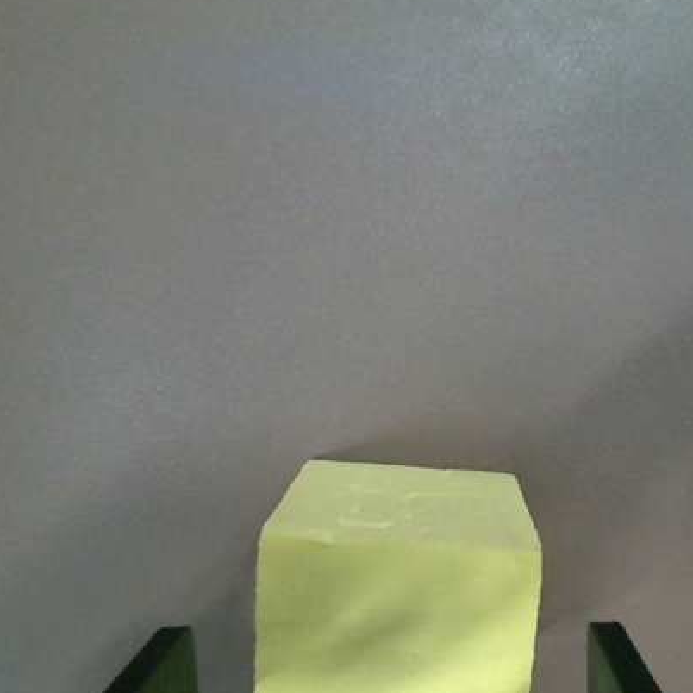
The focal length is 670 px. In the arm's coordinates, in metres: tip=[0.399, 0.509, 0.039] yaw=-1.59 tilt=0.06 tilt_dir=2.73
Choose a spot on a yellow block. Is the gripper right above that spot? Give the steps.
Yellow block: at (395, 649)
Where the gripper would land: (392, 633)
Offset right in the picture ~ 0.003 m
Offset up in the picture ~ 0.007 m (measured parallel to the ground, though from here the point appears below the landing spot)
Picture right, in the arm's axes = (cos(yaw), sin(yaw)) = (cos(-1.59), sin(-1.59)) = (-0.019, -1.000)
Picture up, in the arm's axes = (-sin(yaw), cos(yaw)) = (1.000, -0.019)
Move = offset right * picture right + offset up * picture up = 0.003 * (-0.019, -1.000) + 0.007 * (1.000, -0.019) = (0.007, -0.003) m
Goal = tip + move = (0.399, 0.509) + (0.007, -0.003) = (0.406, 0.506) m
Distance to move = sqrt(0.007**2 + (-0.003)**2) = 0.008 m
Lined up (within 0.02 m)? 0.008 < 0.02, so yes
